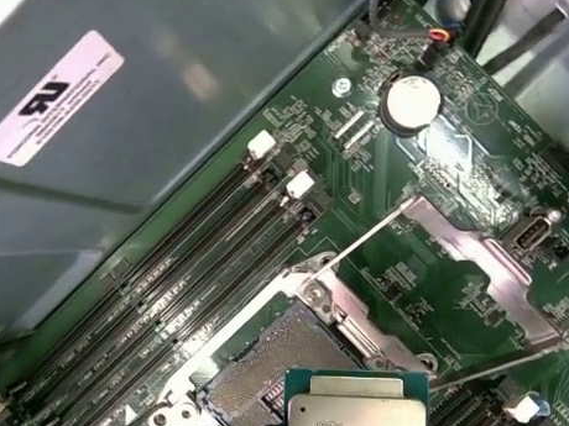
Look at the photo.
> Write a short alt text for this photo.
A green computer motherboard in a grey metal case, with an open processor socket and a processor chip near the bottom edge.
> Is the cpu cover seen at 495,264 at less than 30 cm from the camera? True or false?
true
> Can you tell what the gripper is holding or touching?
No gripper fingers are visible, so it isn't clear whether the chip at the bottom edge is being held.
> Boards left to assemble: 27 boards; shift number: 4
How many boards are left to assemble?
There are 27 boards left to assemble.
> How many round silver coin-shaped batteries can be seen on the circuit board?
Just one
